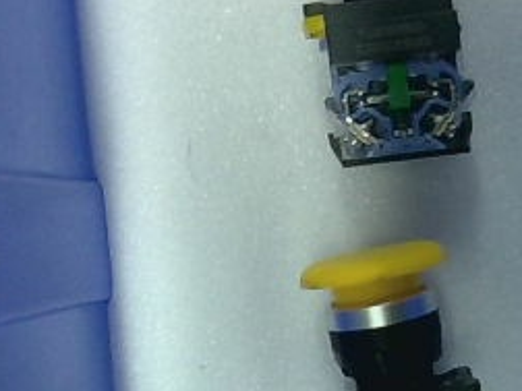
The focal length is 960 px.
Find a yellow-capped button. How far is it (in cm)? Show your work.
Pixel: (373, 276)
Edge pixels: (315, 289), (442, 261)
Size in pixels = sqrt((442 - 315)^2 + (289 - 261)^2) = 130 px
Physical size ≈ 3.4 cm
Distance = focal length * physical size / size in pixels = 960 * 3.4 / 130 = 25.1 cm
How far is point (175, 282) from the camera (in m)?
0.270
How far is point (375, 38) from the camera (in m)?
0.232
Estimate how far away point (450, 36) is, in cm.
23.1
